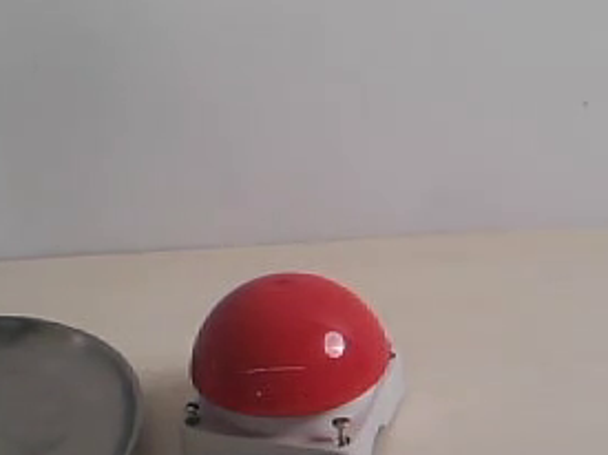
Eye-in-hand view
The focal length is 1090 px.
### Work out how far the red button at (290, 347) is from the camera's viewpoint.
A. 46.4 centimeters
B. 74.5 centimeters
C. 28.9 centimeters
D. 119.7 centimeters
A. 46.4 centimeters

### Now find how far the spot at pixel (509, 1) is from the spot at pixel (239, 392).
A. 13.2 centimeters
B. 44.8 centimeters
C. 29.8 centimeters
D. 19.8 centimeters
C. 29.8 centimeters

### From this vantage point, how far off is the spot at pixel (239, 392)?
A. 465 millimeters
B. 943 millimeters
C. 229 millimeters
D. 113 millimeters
A. 465 millimeters

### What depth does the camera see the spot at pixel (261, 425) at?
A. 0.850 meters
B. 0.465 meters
B. 0.465 meters

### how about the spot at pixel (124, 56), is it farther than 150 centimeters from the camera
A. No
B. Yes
A. No

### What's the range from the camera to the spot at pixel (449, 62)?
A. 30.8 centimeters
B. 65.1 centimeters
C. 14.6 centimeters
B. 65.1 centimeters

